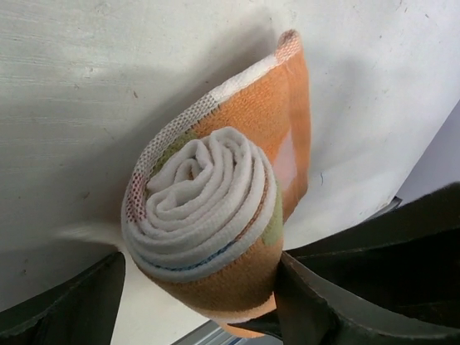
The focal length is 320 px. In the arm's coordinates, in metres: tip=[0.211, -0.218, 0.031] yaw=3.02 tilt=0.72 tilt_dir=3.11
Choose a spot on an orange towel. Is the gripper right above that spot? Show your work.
Orange towel: pixel (203, 216)
Going straight down, the gripper lands at: (167, 224)
Offset right in the picture ≈ -0.010 m (measured parallel to the ground, though from here the point appears right of the landing spot)
Offset up in the picture ≈ 0.047 m
Picture right, in the arm's axes = (cos(yaw), sin(yaw)) = (cos(3.02), sin(3.02)) = (-0.993, 0.121)
Picture up, in the arm's axes = (-sin(yaw), cos(yaw)) = (-0.121, -0.993)
Move = offset right × picture right + offset up × picture up = -0.010 × (-0.993, 0.121) + 0.047 × (-0.121, -0.993) = (0.004, -0.048) m
Goal = tip + move = (0.211, -0.218) + (0.004, -0.048) = (0.215, -0.266) m
Distance to move = √(0.004² + (-0.048)²) = 0.048 m
Lined up (within 0.02 m)? 0.048 ≥ 0.02, so no
